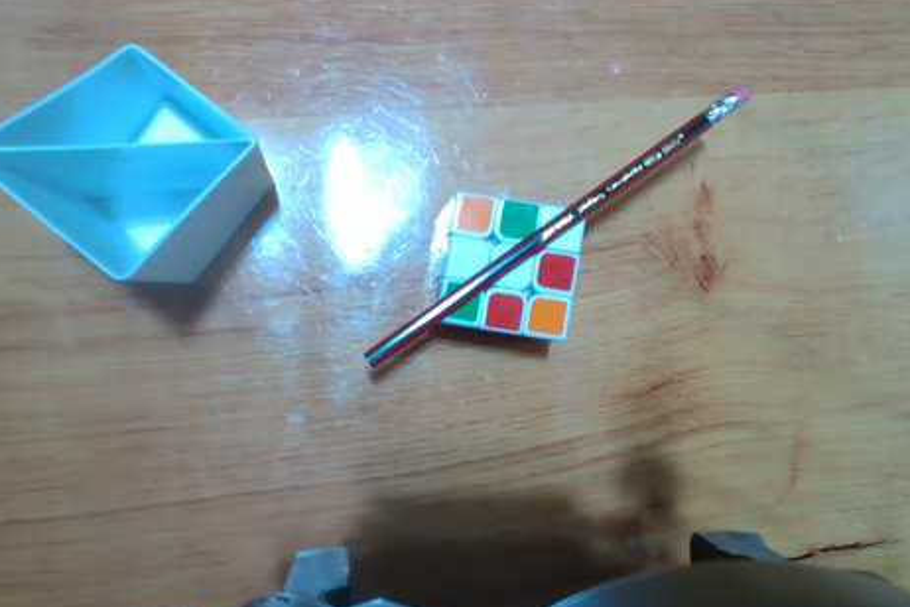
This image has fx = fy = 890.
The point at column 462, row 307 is 54 mm above the table.
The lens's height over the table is 425 mm.
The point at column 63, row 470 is 0 mm above the table.
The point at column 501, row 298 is 55 mm above the table.
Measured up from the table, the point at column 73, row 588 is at 0 mm.
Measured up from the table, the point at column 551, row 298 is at 55 mm.
